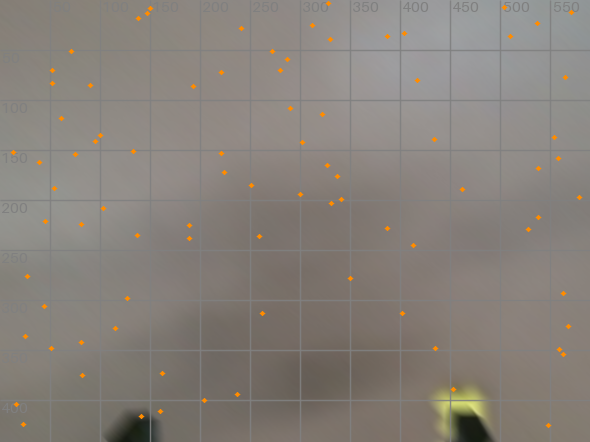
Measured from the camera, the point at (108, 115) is 10.9 inches away.
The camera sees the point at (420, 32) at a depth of 9.6 inches.
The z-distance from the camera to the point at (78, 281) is 11.7 inches.
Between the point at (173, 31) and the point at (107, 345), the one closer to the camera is the point at (173, 31).
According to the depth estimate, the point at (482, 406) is 10.9 inches from the camera.
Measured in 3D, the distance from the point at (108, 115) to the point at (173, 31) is 2.2 inches.
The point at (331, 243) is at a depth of 10.7 inches.
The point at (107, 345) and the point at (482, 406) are 8.8 inches apart.
